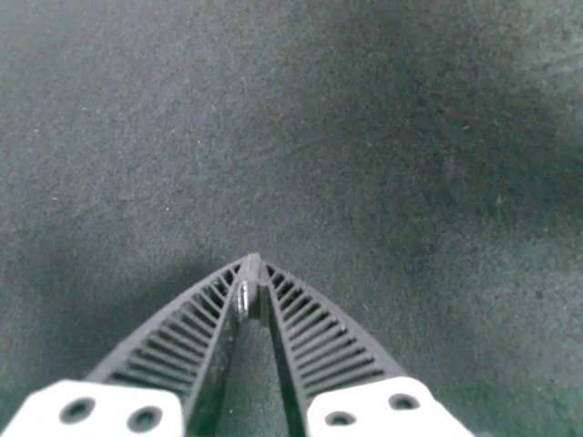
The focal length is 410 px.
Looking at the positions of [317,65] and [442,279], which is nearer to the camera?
[442,279]

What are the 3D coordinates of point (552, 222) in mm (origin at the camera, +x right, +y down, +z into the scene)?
(94, 2, 149)

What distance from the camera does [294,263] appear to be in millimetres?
159

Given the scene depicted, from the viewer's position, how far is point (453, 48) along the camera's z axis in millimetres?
181

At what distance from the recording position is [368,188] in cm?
16.5

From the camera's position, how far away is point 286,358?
0.297ft

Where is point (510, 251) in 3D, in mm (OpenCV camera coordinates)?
(78, 12, 148)

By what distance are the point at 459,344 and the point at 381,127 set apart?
90 mm

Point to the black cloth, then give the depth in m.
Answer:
[383, 137], 0.172 m

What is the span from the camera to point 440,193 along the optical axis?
0.16m

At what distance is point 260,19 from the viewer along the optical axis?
204 mm

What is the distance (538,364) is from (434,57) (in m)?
0.13

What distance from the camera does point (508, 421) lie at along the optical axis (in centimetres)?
13.0

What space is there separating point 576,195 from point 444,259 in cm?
5.4

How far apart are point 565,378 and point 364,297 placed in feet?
0.22

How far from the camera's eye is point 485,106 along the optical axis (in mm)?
169

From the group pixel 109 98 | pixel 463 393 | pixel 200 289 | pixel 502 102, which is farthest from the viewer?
pixel 109 98

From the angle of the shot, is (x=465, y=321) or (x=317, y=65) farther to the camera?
(x=317, y=65)
